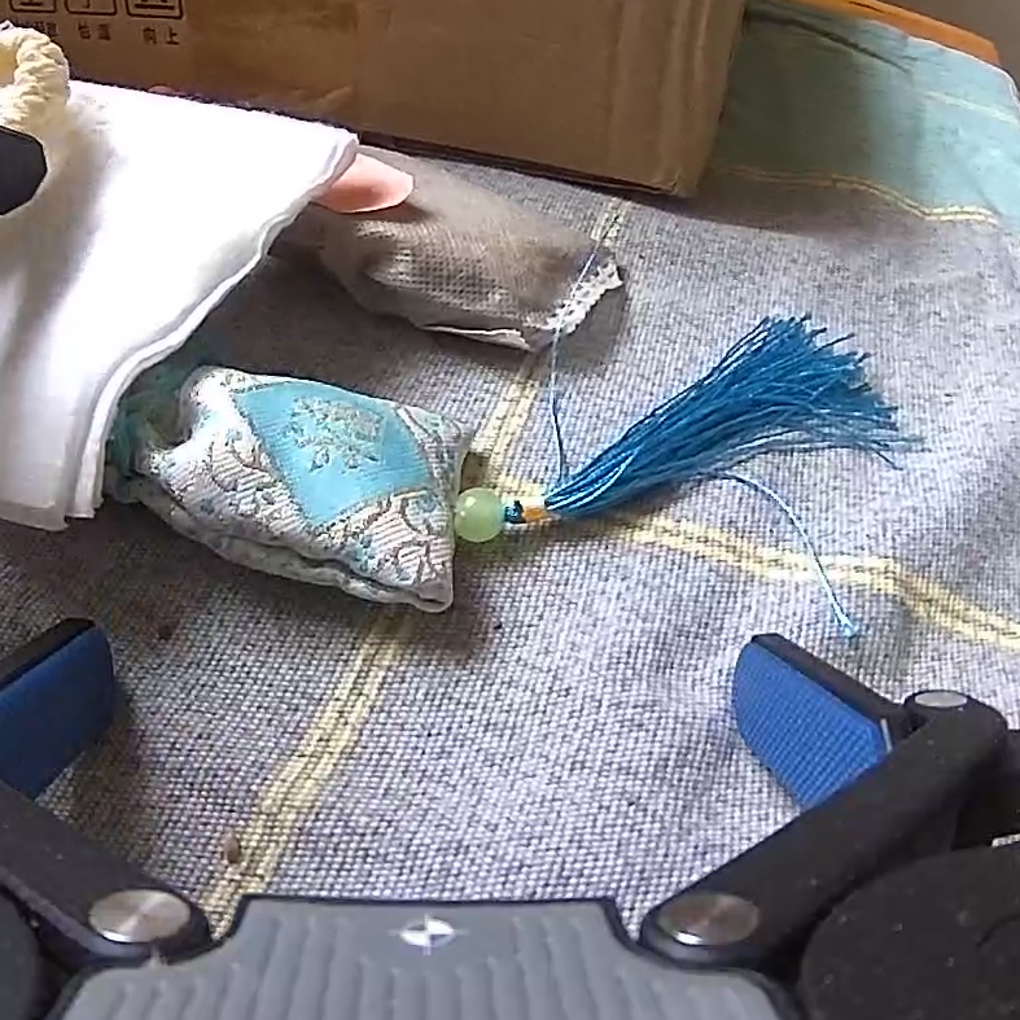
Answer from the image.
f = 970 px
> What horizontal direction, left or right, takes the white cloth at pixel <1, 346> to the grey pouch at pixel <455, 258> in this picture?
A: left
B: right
B
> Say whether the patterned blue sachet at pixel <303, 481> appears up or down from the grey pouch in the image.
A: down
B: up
A
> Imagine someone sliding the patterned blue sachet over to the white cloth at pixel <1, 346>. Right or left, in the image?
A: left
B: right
A
